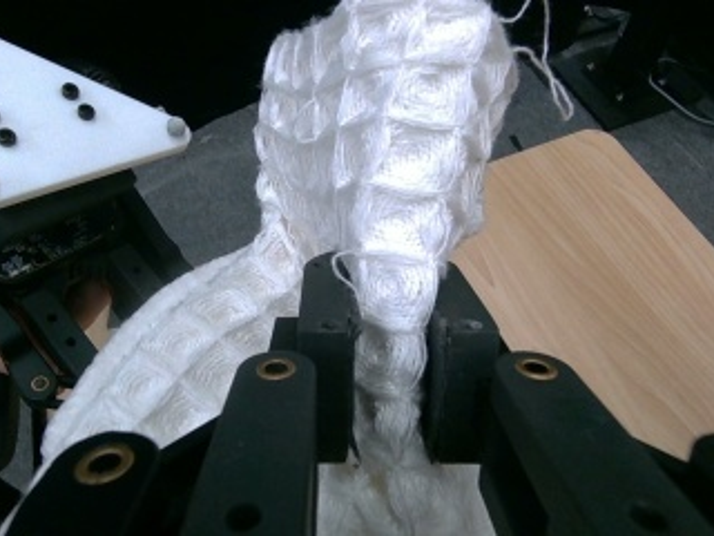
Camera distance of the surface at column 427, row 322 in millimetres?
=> 87 mm
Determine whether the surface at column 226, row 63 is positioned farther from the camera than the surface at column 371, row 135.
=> yes
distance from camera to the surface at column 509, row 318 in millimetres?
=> 423 mm
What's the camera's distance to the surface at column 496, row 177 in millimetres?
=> 496 mm
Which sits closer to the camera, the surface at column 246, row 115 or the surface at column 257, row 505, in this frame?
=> the surface at column 257, row 505
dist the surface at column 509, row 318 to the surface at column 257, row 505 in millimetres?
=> 401 mm
